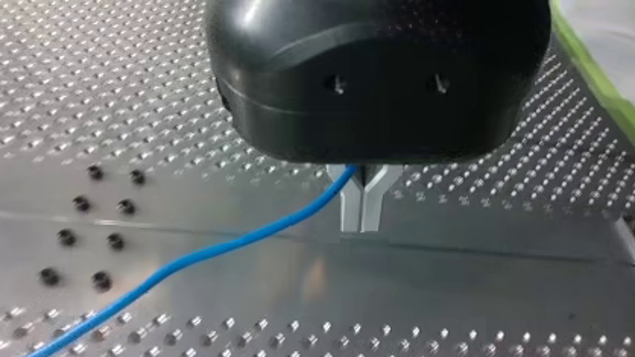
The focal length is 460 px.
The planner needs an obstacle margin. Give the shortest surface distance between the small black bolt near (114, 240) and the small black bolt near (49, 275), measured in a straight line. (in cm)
3.4
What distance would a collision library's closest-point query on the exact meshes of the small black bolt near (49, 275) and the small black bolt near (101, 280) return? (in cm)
1.8
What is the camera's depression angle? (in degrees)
43
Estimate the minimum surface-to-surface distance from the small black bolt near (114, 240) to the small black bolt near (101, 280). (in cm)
2.0
